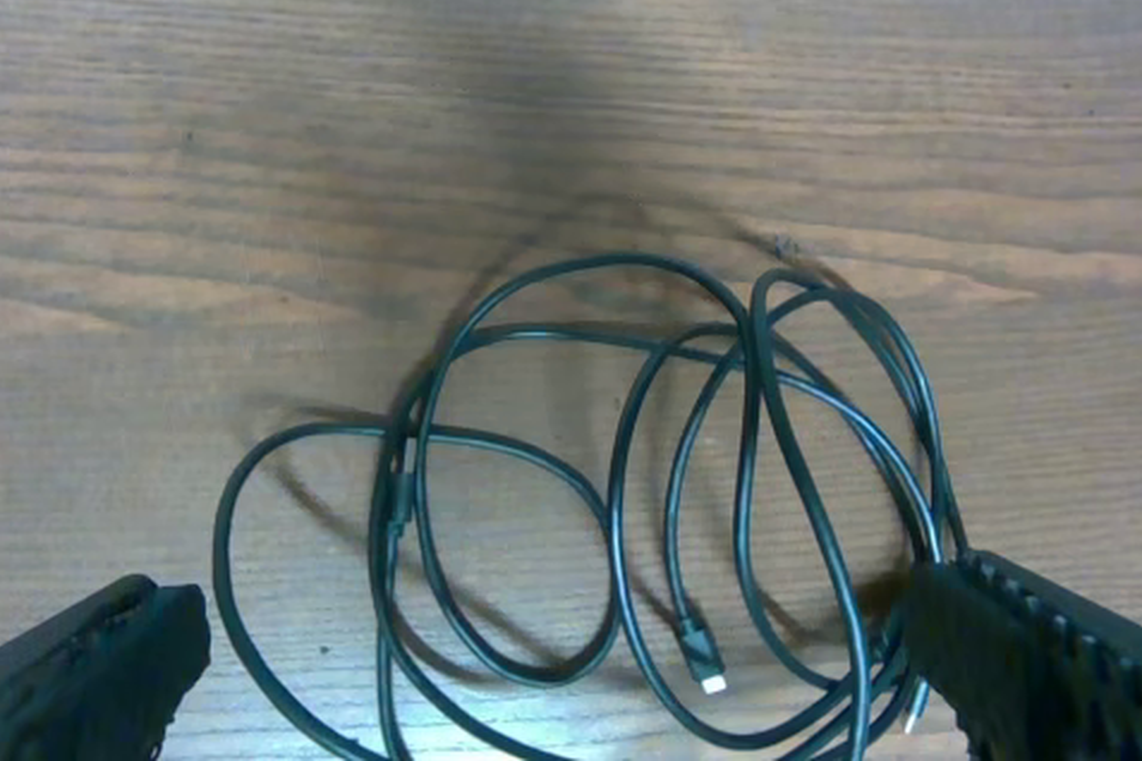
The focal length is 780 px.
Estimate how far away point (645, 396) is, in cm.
30.2
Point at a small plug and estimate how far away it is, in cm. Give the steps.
Pixel: (697, 642)
Edge pixels: (688, 621), (716, 692)
Apparent size = √((716 − 688)² + (692 − 621)²) = 76 px
True size ≈ 2.7 cm
Depth = focal length × true size / apparent size = 780 × 2.7 / 76 = 27.7 cm
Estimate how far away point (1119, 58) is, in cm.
37.7
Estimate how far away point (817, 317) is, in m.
0.320
